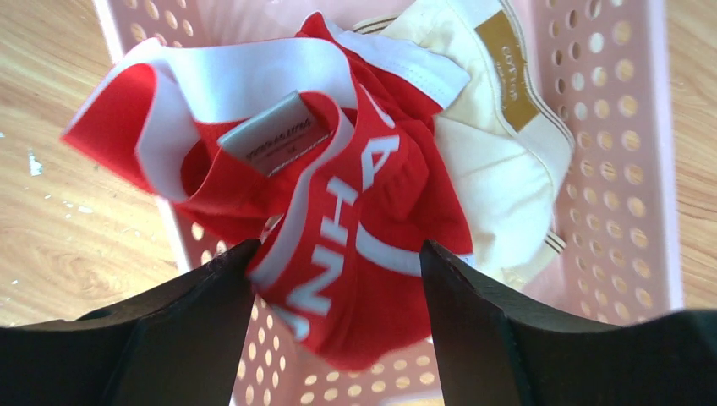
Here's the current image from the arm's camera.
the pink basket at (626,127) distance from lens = 6.2 in.
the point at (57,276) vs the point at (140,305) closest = The point at (140,305).
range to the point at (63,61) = 8.9 in.
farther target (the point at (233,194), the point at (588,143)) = The point at (588,143).
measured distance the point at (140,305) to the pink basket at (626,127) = 7.5 in.
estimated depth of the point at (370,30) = 8.1 in.
